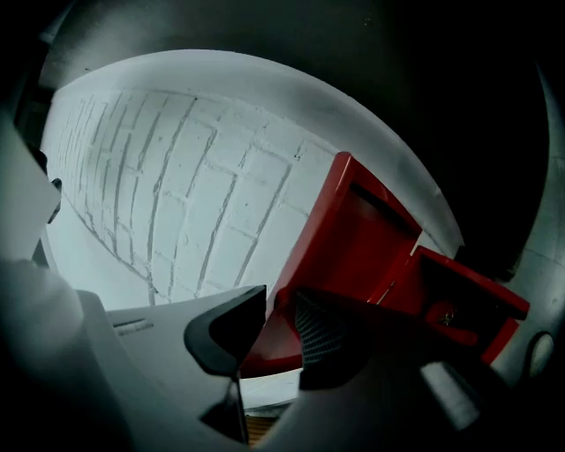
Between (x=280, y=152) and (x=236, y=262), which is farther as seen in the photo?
(x=236, y=262)

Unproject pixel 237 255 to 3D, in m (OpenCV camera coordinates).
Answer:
(-0.077, 0.051, 0.211)

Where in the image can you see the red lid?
(343, 234)

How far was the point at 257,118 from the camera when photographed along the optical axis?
6.10 inches

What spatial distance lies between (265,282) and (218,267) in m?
0.088

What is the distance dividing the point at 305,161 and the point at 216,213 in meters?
0.152

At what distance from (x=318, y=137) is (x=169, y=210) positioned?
26.0cm

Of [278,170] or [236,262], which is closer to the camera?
[278,170]

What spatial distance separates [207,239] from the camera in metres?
0.200

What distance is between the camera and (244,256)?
212mm

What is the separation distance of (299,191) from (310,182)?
2.0 centimetres

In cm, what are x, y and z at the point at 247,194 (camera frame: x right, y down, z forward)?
(-5.2, -4.3, 18.5)

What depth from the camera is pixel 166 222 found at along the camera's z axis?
0.609ft

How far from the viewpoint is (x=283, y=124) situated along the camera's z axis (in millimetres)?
160

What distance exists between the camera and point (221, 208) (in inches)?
7.41

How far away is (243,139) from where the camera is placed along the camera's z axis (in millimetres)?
162

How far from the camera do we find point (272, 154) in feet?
0.563
